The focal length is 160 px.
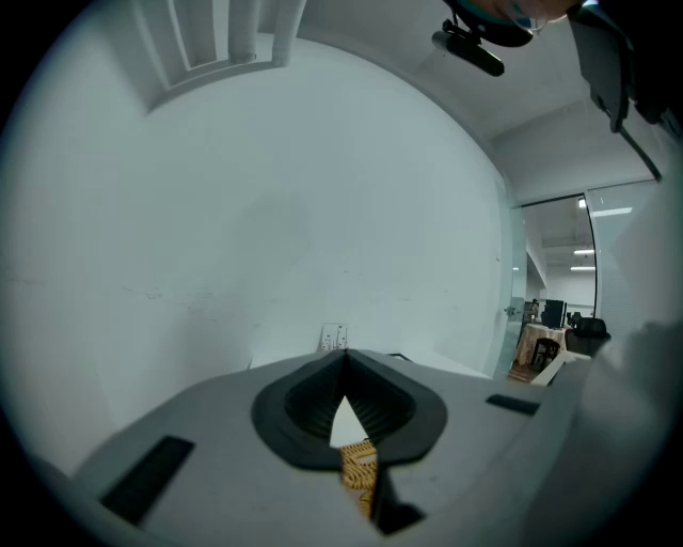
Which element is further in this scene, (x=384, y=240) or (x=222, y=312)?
(x=384, y=240)

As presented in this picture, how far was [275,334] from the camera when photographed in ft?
1.45

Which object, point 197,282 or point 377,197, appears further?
point 377,197

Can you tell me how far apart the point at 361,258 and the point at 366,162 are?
1.235 ft

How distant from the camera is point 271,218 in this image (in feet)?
1.44

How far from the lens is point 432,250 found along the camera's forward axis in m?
0.67

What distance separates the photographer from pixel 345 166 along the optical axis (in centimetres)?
51.8

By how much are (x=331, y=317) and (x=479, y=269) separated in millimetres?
971

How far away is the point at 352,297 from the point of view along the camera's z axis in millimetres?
530

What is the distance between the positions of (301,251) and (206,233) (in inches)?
11.22

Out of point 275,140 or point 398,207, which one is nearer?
point 275,140

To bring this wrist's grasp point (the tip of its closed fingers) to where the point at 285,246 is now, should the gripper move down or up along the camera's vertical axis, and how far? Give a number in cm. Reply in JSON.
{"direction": "up", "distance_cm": 13.0}

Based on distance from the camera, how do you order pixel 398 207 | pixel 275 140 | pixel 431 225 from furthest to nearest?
pixel 431 225, pixel 398 207, pixel 275 140

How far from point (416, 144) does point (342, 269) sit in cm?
76.3

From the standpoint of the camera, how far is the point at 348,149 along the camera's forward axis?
52.2 cm

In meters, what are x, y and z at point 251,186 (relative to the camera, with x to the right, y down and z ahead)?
(-0.274, -0.257, 0.411)

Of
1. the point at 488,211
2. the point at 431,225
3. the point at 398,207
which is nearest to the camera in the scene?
the point at 398,207

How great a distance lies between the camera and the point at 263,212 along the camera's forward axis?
42.8 centimetres

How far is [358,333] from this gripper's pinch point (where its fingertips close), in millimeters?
457

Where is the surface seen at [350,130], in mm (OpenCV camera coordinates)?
(31, -569, 524)

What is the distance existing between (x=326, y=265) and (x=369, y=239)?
0.18 metres

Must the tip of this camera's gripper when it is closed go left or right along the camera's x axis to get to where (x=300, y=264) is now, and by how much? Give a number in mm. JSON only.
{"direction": "left", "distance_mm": 135}

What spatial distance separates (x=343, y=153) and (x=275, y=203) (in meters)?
0.32

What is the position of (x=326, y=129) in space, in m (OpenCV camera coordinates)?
(-0.063, -0.537, 0.488)

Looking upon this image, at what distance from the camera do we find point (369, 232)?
1.814 feet

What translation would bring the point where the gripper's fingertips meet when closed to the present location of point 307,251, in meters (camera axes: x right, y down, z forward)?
(-0.114, -0.116, 0.369)

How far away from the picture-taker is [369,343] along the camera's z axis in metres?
0.55
